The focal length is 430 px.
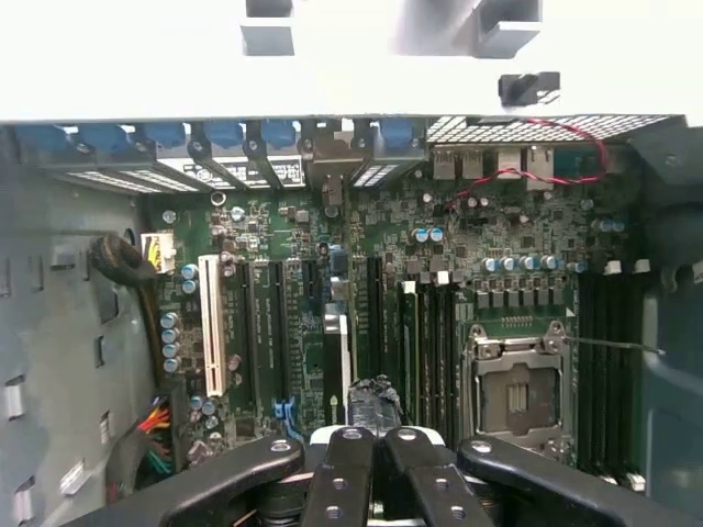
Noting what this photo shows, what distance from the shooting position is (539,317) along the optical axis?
0.290 m

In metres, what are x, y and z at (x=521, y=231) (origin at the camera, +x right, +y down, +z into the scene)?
(0.113, -0.025, 0.285)

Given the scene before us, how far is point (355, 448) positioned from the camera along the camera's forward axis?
4.06 inches

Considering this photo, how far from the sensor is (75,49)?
11.7 centimetres

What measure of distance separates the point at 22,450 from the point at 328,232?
0.601 ft

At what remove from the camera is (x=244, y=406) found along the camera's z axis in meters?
0.278

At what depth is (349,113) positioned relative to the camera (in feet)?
0.405

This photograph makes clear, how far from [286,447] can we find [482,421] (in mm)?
223

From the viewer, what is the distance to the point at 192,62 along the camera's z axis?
11.9 centimetres

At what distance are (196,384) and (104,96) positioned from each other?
198 mm

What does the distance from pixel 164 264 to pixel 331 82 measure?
0.172m

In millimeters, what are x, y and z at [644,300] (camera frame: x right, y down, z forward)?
(201, 22, 294)

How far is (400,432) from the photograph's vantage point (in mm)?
116

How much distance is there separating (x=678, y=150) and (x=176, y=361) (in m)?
0.300

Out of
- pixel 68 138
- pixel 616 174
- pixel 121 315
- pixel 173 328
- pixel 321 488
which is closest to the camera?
pixel 321 488

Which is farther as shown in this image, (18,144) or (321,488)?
(18,144)

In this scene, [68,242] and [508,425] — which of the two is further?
[508,425]

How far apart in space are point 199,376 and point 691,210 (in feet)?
1.036

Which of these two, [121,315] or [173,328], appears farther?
[173,328]

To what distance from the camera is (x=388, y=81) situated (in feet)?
0.405

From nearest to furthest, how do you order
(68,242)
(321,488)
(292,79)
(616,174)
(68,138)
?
(321,488) → (292,79) → (68,138) → (68,242) → (616,174)

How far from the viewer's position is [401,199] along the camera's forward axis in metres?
0.277

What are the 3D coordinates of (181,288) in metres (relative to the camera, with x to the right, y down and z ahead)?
(-0.105, 0.012, 0.268)
